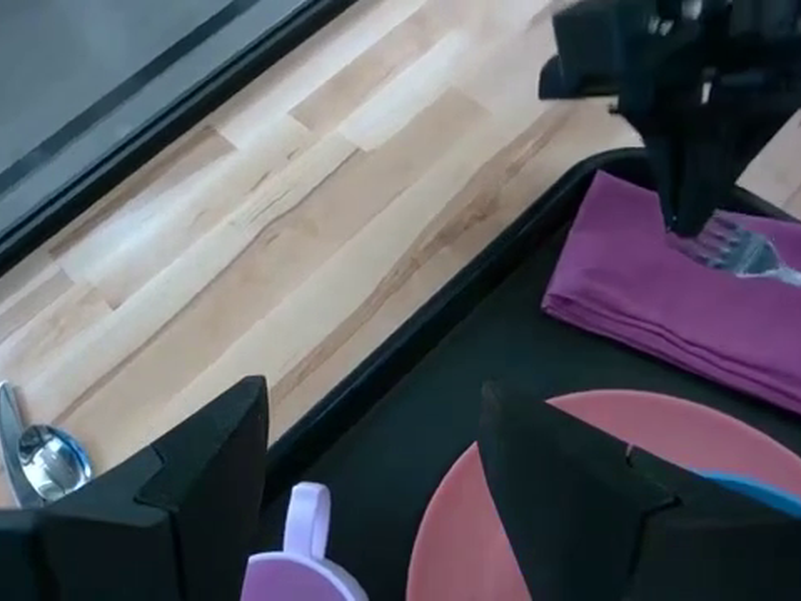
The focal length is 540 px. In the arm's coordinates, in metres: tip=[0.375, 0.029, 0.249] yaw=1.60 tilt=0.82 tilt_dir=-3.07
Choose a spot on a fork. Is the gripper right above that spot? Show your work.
Fork: at (728, 249)
Spot straight below the gripper: (364, 521)
Offset right in the picture ≈ 0.229 m
Offset up in the picture ≈ 0.147 m
Picture right, in the arm's axes = (cos(yaw), sin(yaw)) = (cos(1.60), sin(1.60)) = (-0.029, 1.000)
Picture up, in the arm's axes = (-sin(yaw), cos(yaw)) = (-1.000, -0.029)
Move = offset right * picture right + offset up * picture up = 0.229 * (-0.029, 1.000) + 0.147 * (-1.000, -0.029) = (-0.154, 0.225) m
Target = tip + move = (0.375, 0.029) + (-0.154, 0.225) = (0.221, 0.254) m
Length of the move = sqrt((-0.154)^2 + 0.225^2) = 0.273 m
Lined up (within 0.02 m)? 0.273 >= 0.02, so no
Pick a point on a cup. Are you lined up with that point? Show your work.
Cup: at (291, 575)
Spot straight below the gripper: (364, 521)
Offset right in the picture ≈ -0.035 m
Offset up in the picture ≈ -0.030 m
Picture right, in the arm's axes = (cos(yaw), sin(yaw)) = (cos(1.60), sin(1.60)) = (-0.029, 1.000)
Picture up, in the arm's axes = (-sin(yaw), cos(yaw)) = (-1.000, -0.029)
Move = offset right * picture right + offset up * picture up = -0.035 * (-0.029, 1.000) + (-0.030) * (-1.000, -0.029) = (0.031, -0.034) m
Target = tip + move = (0.375, 0.029) + (0.031, -0.034) = (0.406, -0.005) m
Length of the move = sqrt(0.031^2 + (-0.034)^2) = 0.046 m
Lined up (within 0.02 m)? 0.046 >= 0.02, so no
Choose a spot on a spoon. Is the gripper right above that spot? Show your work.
Spoon: at (45, 458)
Spot straight below the gripper: (364, 521)
Offset right in the picture ≈ -0.198 m
Offset up in the picture ≈ 0.037 m
Picture right, in the arm's axes = (cos(yaw), sin(yaw)) = (cos(1.60), sin(1.60)) = (-0.029, 1.000)
Picture up, in the arm's axes = (-sin(yaw), cos(yaw)) = (-1.000, -0.029)
Move = offset right * picture right + offset up * picture up = -0.198 * (-0.029, 1.000) + 0.037 * (-1.000, -0.029) = (-0.031, -0.199) m
Target = tip + move = (0.375, 0.029) + (-0.031, -0.199) = (0.344, -0.170) m
Length of the move = sqrt((-0.031)^2 + (-0.199)^2) = 0.201 m
Lined up (within 0.02 m)? 0.201 >= 0.02, so no
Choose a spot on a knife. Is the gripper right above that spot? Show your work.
Knife: at (5, 403)
Spot straight below the gripper: (364, 521)
Offset right in the picture ≈ -0.255 m
Offset up in the picture ≈ 0.082 m
Picture right, in the arm's axes = (cos(yaw), sin(yaw)) = (cos(1.60), sin(1.60)) = (-0.029, 1.000)
Picture up, in the arm's axes = (-sin(yaw), cos(yaw)) = (-1.000, -0.029)
Move = offset right * picture right + offset up * picture up = -0.255 * (-0.029, 1.000) + 0.082 * (-1.000, -0.029) = (-0.075, -0.257) m
Target = tip + move = (0.375, 0.029) + (-0.075, -0.257) = (0.300, -0.228) m
Length of the move = sqrt((-0.075)^2 + (-0.257)^2) = 0.268 m
Lined up (within 0.02 m)? 0.268 >= 0.02, so no
